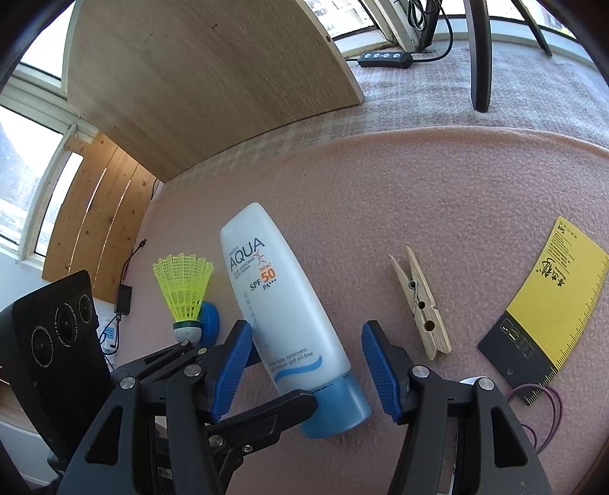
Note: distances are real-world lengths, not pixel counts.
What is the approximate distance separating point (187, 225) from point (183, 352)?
227mm

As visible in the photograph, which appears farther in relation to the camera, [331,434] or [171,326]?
[171,326]

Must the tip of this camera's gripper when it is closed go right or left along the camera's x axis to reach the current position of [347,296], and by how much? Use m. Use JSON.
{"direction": "right", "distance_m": 0.025}

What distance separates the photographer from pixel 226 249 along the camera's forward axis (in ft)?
0.470

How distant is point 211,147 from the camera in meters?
0.326

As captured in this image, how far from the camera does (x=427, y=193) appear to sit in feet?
0.417

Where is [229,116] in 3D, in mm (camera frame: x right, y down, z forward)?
(-100, -194, 252)

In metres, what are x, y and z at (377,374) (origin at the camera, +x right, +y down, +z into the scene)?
(0.031, 0.047, 0.090)

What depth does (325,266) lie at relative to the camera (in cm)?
15.8

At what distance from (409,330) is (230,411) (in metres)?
0.165

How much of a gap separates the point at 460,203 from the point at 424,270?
0.046 meters

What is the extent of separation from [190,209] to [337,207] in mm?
269

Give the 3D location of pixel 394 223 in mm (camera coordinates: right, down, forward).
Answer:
(54, -25, 136)

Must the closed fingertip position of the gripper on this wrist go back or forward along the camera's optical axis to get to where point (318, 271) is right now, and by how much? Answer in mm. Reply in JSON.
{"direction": "forward", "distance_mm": 30}

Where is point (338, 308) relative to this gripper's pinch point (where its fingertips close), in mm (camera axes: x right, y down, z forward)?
(19, -9, 13)

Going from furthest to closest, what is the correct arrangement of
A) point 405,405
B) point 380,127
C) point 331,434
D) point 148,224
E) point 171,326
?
point 148,224, point 171,326, point 380,127, point 331,434, point 405,405

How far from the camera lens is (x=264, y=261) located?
0.125 meters

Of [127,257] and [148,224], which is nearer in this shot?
[148,224]

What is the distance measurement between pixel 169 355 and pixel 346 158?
0.666ft

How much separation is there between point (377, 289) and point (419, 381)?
68mm

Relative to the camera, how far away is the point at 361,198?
6.10 inches

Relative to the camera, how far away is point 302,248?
0.174 metres

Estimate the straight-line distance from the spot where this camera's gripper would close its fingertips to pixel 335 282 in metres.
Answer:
0.037

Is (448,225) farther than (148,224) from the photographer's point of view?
No

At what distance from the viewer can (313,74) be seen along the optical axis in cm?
16.8

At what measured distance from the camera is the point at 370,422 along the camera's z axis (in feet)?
0.357

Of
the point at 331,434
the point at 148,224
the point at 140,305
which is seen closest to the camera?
the point at 331,434
